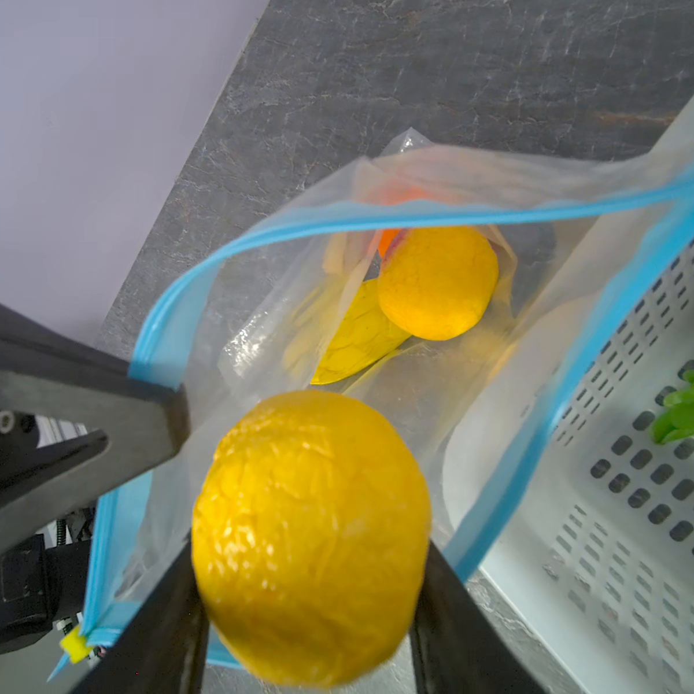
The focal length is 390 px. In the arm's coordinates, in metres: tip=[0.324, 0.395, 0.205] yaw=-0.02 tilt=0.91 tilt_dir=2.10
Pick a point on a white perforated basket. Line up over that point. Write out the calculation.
White perforated basket: at (661, 550)
Where the gripper would land: (473, 490)
Gap right in the picture ≈ 0.085 m
Gap up in the picture ≈ -0.022 m
Picture right, in the arm's axes = (cos(yaw), sin(yaw)) = (cos(-0.02), sin(-0.02)) = (1.000, -0.020)
Picture up, in the arm's axes = (-sin(yaw), cos(yaw)) = (0.020, 1.000)
Move = gap right × picture right + gap up × picture up = 0.085 × (1.000, -0.020) + (-0.022) × (0.020, 1.000) = (0.085, -0.024) m
Goal = tip + move = (0.324, 0.395) + (0.085, -0.024) = (0.409, 0.371) m
Distance to move = √(0.085² + (-0.024)²) = 0.088 m
Lined up before moving (within 0.02 m)? 0.088 ≥ 0.02, so no
